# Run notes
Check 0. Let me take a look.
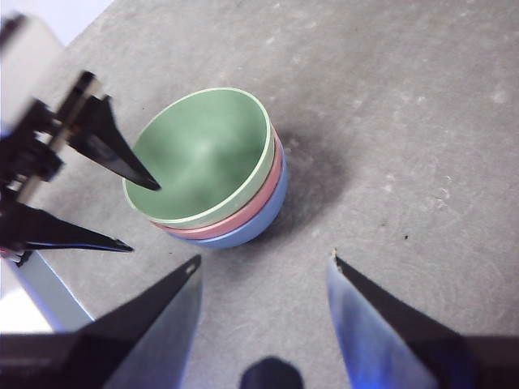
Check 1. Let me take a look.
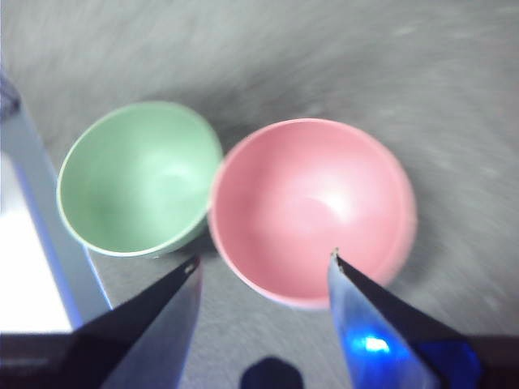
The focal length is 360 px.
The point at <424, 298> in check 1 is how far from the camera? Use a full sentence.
The point at <424, 298> in check 1 is at a depth of 0.322 m.
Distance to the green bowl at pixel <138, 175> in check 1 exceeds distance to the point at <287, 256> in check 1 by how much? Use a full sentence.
Depth-wise, the green bowl at pixel <138, 175> in check 1 exceeds the point at <287, 256> in check 1 by 0.065 m.
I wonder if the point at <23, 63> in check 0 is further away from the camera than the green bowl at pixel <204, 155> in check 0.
No
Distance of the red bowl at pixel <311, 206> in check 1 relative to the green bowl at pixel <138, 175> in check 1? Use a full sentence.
Between the green bowl at pixel <138, 175> in check 1 and the red bowl at pixel <311, 206> in check 1, the distance is 0.188 m.
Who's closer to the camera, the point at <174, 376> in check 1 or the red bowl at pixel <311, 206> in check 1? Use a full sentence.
Of the point at <174, 376> in check 1 and the red bowl at pixel <311, 206> in check 1, the camera is closer to the point at <174, 376> in check 1.
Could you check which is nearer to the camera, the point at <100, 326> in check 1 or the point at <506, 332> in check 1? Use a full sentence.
Comparing the point at <100, 326> in check 1 and the point at <506, 332> in check 1, the smaller distance from the camera belongs to the point at <100, 326> in check 1.
